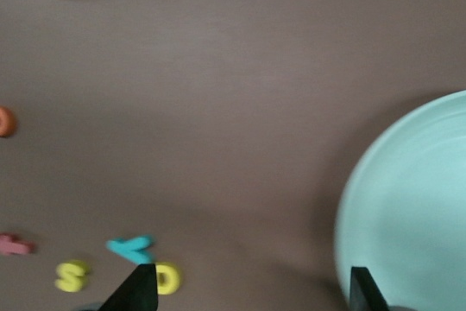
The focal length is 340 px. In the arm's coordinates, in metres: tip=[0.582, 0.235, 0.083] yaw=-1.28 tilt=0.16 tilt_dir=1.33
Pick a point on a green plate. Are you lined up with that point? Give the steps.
Green plate: at (445, 212)
Spot straight below the gripper: (279, 226)
Error right in the picture ≈ 0.118 m
Error up in the picture ≈ 0.015 m
Picture right, in the arm's axes = (cos(yaw), sin(yaw)) = (cos(-1.28), sin(-1.28)) = (0.287, -0.958)
Picture up, in the arm's axes = (-sin(yaw), cos(yaw)) = (0.958, 0.287)
Move = error right · picture right + error up · picture up = 0.118 · (0.287, -0.958) + 0.015 · (0.958, 0.287) = (0.048, -0.109) m
New position = tip + move = (0.582, 0.235) + (0.048, -0.109) = (0.630, 0.126) m
Length of the move = √(0.048² + (-0.109)²) = 0.119 m
Lined up (within 0.02 m)? 0.119 ≥ 0.02, so no
